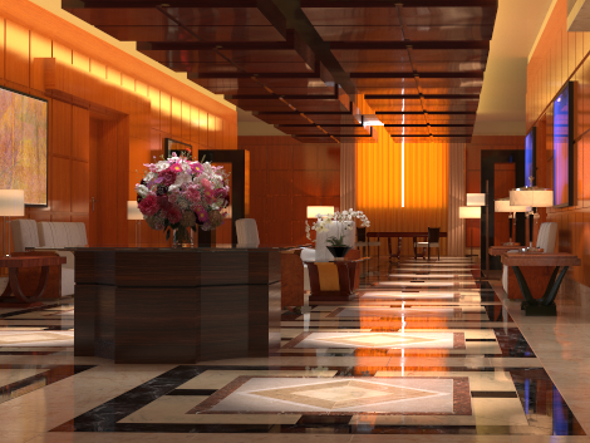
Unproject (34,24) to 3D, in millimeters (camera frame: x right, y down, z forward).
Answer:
(-3413, -2607, 15202)

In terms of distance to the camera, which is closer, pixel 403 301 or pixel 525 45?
pixel 403 301

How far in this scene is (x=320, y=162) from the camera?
34.9m

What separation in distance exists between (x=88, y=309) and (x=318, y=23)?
641cm

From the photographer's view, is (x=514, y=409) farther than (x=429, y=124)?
No

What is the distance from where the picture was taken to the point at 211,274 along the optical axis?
7382mm

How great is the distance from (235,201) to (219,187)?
15.5 m

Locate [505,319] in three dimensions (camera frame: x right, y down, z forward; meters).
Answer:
(1.99, 0.93, 10.43)

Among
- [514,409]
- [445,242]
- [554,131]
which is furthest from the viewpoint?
[445,242]

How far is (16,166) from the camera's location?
14421mm

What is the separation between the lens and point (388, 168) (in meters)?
34.5

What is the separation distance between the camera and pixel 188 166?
304 inches

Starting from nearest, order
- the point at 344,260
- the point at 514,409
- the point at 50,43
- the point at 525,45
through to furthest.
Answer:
the point at 514,409
the point at 344,260
the point at 50,43
the point at 525,45

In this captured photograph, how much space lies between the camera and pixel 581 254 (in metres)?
11.7

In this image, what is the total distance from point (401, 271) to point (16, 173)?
944 cm

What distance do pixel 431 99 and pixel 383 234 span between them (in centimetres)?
893

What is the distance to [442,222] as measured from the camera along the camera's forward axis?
34.3 metres

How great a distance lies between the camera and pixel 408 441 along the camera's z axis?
4.52m

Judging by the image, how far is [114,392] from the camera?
19.8 feet

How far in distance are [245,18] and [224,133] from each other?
1419cm

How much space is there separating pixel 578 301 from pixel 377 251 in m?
22.1

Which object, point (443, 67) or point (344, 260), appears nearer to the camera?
point (344, 260)

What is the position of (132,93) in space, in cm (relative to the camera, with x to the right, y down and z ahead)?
(-269, -214, 1902)
